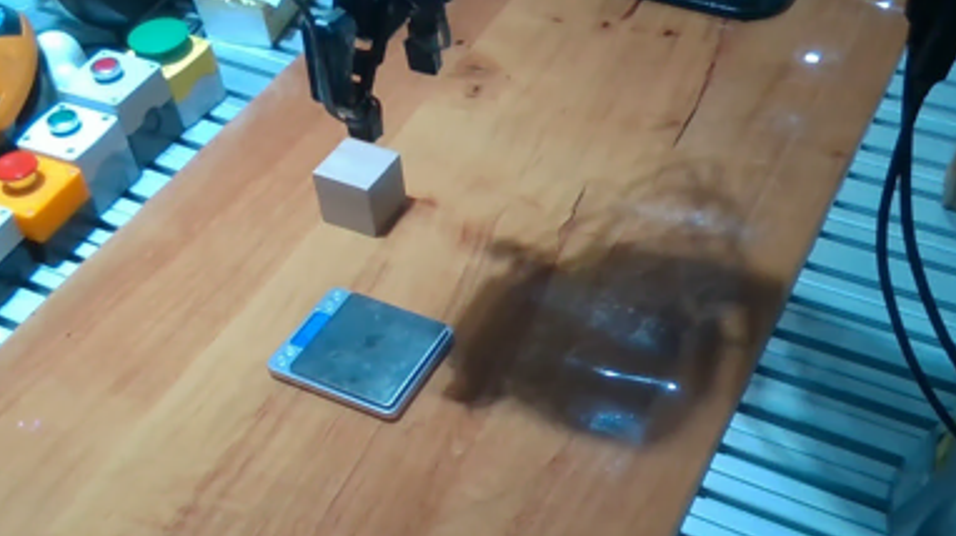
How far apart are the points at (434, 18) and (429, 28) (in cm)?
1.1
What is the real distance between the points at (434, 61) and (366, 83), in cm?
9.8
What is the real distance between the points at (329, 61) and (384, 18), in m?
0.049
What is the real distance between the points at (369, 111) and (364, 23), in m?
0.064
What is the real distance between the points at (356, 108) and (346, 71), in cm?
4.0
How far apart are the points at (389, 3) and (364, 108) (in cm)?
7.4
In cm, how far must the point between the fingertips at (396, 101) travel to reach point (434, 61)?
4.5
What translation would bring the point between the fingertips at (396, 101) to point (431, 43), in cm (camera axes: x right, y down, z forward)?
2.5, -4.3, 0.3
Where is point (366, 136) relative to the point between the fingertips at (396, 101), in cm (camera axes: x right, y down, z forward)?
-1.6, 3.2, -3.7
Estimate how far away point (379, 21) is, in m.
0.766
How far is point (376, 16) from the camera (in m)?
0.766
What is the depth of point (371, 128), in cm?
80.7
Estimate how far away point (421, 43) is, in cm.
85.6
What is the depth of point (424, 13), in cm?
81.0
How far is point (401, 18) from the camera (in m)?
0.796
